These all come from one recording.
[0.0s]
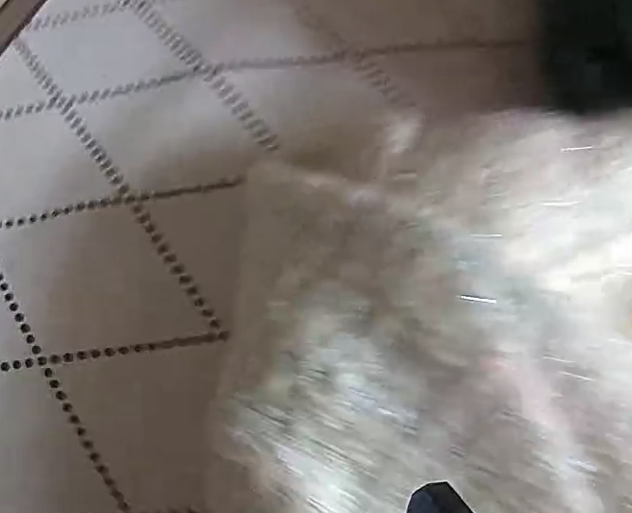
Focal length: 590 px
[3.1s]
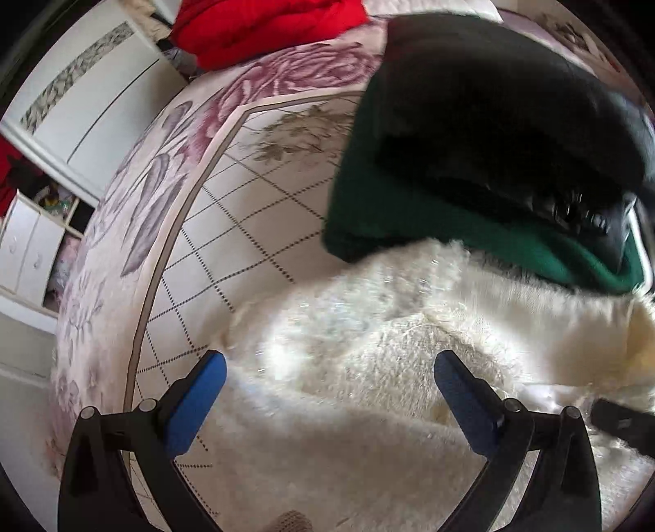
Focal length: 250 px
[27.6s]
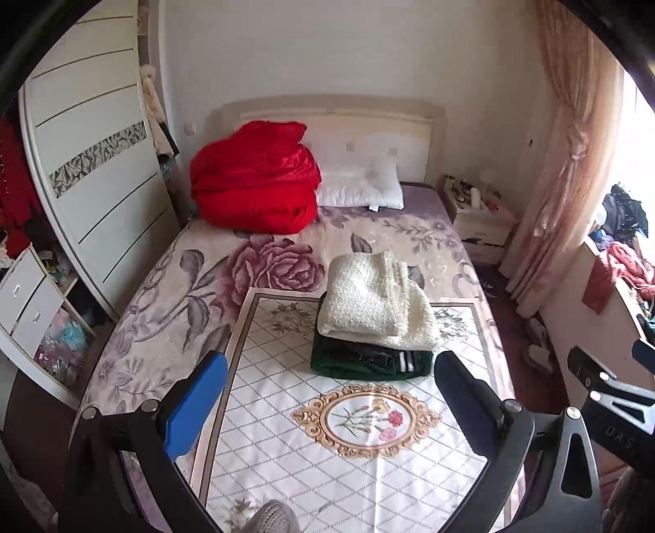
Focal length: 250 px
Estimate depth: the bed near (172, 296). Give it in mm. 819
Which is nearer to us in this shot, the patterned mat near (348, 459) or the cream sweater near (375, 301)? patterned mat
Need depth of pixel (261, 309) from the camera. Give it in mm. 780
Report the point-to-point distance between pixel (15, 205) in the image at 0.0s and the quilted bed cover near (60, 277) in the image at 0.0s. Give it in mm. 39
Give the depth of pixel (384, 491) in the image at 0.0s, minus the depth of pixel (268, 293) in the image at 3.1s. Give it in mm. -50
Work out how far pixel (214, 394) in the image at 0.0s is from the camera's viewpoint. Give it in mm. 183
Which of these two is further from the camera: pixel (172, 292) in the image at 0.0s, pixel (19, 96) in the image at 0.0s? pixel (19, 96) in the image at 0.0s
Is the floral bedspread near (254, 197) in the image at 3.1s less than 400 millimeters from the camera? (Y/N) Y
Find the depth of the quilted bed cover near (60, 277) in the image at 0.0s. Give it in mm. 198
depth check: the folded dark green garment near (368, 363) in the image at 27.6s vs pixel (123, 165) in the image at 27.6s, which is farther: pixel (123, 165) in the image at 27.6s
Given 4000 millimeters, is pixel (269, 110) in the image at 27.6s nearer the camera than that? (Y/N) Y
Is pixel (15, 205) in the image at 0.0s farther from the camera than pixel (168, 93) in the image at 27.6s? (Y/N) N
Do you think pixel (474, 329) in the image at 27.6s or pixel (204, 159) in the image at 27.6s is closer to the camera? pixel (474, 329) in the image at 27.6s
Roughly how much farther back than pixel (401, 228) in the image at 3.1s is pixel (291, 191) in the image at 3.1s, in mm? 124
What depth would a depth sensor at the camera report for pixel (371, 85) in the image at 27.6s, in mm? 1421
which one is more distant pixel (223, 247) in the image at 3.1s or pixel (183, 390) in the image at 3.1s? pixel (223, 247) in the image at 3.1s
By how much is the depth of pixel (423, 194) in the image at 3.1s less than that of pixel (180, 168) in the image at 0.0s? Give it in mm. 114
